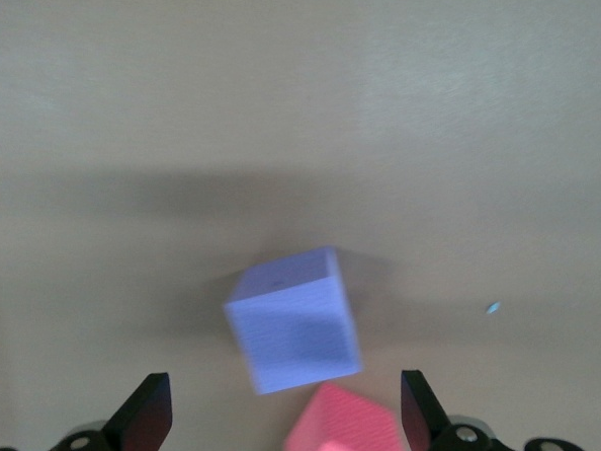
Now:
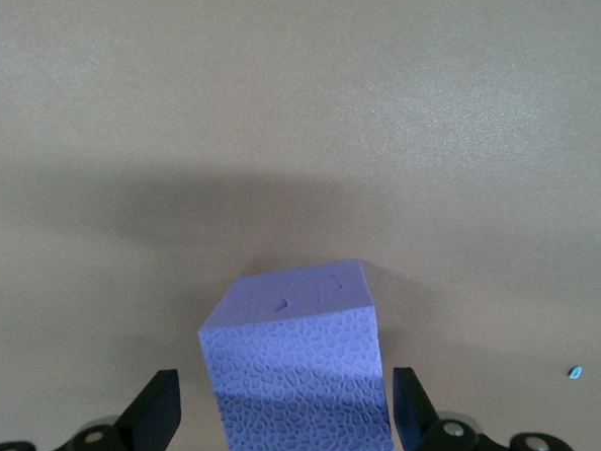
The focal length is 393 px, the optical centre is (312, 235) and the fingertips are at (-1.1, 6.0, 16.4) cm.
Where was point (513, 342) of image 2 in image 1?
[446, 291]
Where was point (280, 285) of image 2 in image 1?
[276, 269]
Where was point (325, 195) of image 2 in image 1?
[300, 188]
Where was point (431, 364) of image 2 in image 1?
[387, 315]
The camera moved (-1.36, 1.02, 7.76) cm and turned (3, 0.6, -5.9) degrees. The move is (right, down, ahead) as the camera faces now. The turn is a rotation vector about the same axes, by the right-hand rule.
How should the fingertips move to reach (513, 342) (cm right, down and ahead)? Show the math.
Same point in image 1: (446, 291)
Lens distortion: small
With the camera's turn undone = (446, 291) rotated by (-3, -0.6, 5.9) degrees = (435, 325)
Disparity in x = 435 - 513 = -78 px
Pixels from centre = 435 - 312 = 123 px
Depth = (focal length * move right - pixels from centre * move ahead) / disparity = (393 * (-1.36) - 123 * 7.76) / (-78) = (-534.48 - 954.48) / (-78) = -1488.96 / (-78) = 19.1 cm
Right of the camera = (x - centre x) * depth / focal length = (513 - 312) * 19.1 / 393 = 9.8 cm
Down from the camera = (y - centre y) * depth / focal length = (342 - 235) * 19.1 / 393 = 5.2 cm
From the fingertips = (right, down, depth) - fingertips = (9.8, 5.2, 19.1) - (-1.1, 6.0, 16.4) = (10.9, -0.8, 2.7) cm
Would closing now pinch that exact spot? no
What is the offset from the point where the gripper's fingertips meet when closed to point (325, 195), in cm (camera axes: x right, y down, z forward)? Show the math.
Same point in image 1: (300, 188)
Lens distortion: small
With the camera's turn undone = (300, 188) rotated by (-3, -0.6, 5.9) degrees = (300, 208)
Disparity in x = 300 - 325 = -25 px
Pixels from centre = 300 - 312 = -12 px
Depth = (focal length * move right - pixels from centre * move ahead) / disparity = (393 * (-1.36) - (-12) * 7.76) / (-25) = (-534.48 - (-93.12)) / (-25) = -441.36 / (-25) = 17.7 cm
Right of the camera = (x - centre x) * depth / focal length = (325 - 312) * 17.7 / 393 = 0.6 cm
Down from the camera = (y - centre y) * depth / focal length = (195 - 235) * 17.7 / 393 = -1.8 cm
From the fingertips = (right, down, depth) - fingertips = (0.6, -1.8, 17.7) - (-1.1, 6.0, 16.4) = (1.7, -7.8, 1.3) cm
Would closing now pinch that exact spot? no
